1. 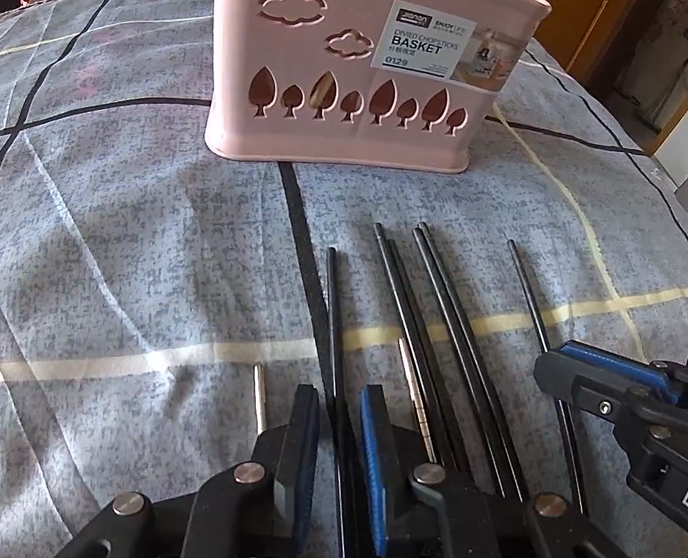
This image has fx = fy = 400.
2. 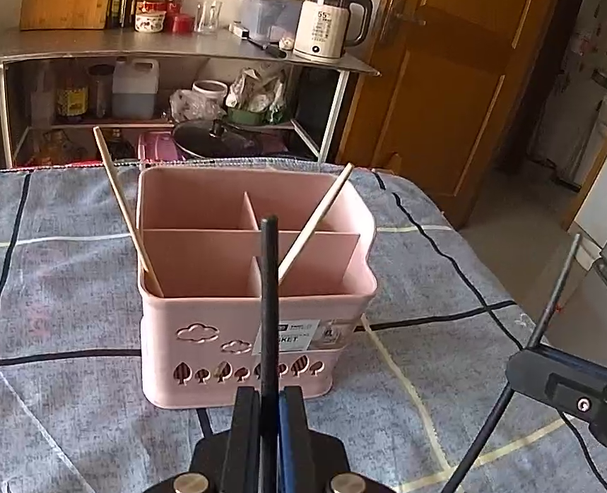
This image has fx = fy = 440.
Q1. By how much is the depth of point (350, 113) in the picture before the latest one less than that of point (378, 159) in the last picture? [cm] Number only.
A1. 148.5

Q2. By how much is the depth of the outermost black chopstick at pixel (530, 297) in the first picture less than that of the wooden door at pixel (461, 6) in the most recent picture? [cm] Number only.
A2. 116.2

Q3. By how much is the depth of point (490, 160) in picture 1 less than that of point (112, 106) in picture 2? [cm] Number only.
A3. 114.9

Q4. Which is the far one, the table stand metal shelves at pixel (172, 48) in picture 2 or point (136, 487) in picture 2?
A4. table stand metal shelves at pixel (172, 48) in picture 2

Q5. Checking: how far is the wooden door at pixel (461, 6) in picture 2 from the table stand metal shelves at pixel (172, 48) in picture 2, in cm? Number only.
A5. 101.9

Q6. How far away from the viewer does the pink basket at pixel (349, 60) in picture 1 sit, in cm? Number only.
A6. 15.1

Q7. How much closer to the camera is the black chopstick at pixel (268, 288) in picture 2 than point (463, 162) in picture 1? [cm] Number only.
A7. 9.8

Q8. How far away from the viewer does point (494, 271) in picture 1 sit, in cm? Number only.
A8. 17.5

